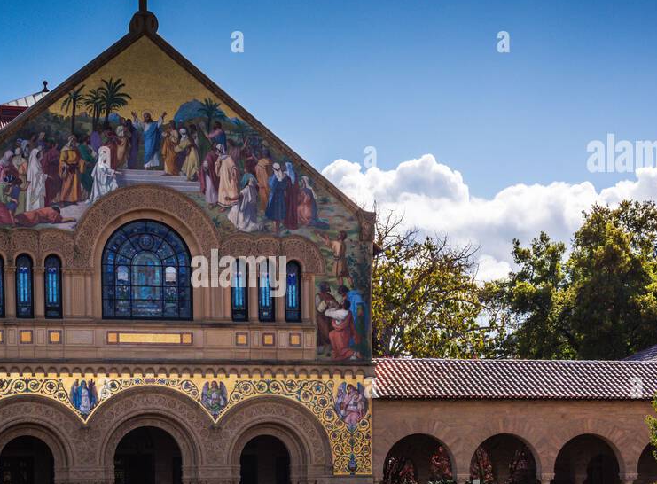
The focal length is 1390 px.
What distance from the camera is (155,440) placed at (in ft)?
150

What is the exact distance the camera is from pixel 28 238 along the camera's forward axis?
4209 centimetres

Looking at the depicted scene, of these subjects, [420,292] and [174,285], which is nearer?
[174,285]

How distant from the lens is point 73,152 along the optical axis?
4278 cm

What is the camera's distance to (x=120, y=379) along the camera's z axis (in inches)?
1674

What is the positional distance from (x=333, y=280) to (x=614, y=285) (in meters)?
22.5

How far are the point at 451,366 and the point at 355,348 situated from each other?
4799 millimetres

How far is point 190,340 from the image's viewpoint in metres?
43.5

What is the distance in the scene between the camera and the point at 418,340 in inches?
2542

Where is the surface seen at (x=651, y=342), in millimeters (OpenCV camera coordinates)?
(14444, 4533, 63320)

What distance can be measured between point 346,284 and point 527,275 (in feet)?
89.6

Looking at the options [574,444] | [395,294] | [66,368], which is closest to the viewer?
[66,368]

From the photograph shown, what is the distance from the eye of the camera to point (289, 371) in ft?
145

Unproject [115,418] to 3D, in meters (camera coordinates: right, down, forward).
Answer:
(-6.54, 5.43, 42.32)

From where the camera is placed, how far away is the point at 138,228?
1714 inches

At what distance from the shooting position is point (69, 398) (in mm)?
41919

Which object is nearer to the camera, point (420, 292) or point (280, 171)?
point (280, 171)

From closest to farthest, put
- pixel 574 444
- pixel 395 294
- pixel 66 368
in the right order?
pixel 66 368 < pixel 574 444 < pixel 395 294

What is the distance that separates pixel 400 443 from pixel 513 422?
4.29m

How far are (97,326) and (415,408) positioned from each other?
1097 centimetres

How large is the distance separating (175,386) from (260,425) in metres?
3.13

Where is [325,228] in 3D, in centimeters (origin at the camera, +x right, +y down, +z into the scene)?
(-9, -44, 4523)
